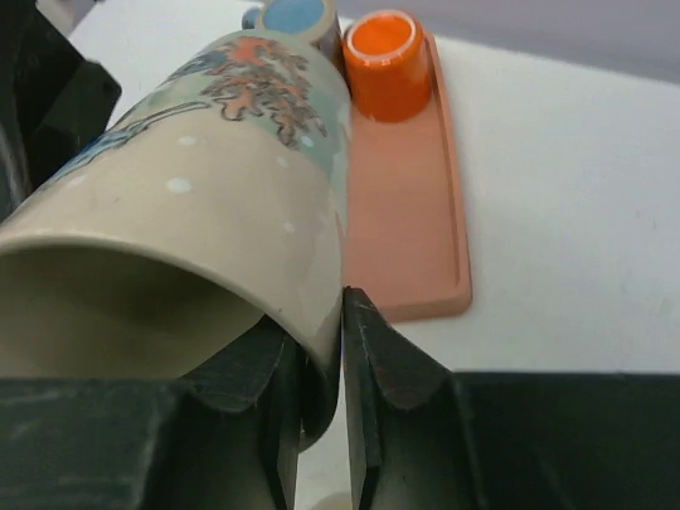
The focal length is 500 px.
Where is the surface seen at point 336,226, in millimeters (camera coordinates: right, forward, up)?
(-1, 141, 8)

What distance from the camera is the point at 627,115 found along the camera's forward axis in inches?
20.04

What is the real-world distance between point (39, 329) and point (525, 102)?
531 millimetres

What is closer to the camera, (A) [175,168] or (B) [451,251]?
(A) [175,168]

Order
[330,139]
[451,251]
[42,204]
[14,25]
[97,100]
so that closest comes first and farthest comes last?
1. [42,204]
2. [330,139]
3. [14,25]
4. [97,100]
5. [451,251]

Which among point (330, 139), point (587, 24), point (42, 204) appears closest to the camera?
point (42, 204)

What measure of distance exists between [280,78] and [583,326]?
37.8cm

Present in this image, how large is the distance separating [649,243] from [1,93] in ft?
1.62

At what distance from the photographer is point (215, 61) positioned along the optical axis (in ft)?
0.53

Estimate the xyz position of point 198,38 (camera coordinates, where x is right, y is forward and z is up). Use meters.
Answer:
(-0.202, 0.690, 0.309)

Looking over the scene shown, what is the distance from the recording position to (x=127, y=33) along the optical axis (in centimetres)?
72.5

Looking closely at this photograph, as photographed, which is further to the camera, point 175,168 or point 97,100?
point 97,100

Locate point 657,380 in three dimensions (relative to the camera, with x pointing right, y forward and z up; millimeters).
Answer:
(22, 35, -9)

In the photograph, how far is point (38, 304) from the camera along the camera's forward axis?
0.429 feet

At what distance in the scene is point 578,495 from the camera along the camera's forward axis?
30mm

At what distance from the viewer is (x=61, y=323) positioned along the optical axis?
139 mm

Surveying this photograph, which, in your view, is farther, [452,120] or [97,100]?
[452,120]

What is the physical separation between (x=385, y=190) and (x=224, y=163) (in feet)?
1.34

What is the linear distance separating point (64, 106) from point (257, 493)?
21.7 centimetres

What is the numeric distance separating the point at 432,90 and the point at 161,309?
1.500 ft

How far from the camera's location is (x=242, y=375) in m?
0.08

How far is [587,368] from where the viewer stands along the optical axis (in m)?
0.42

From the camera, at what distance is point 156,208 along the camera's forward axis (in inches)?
3.86
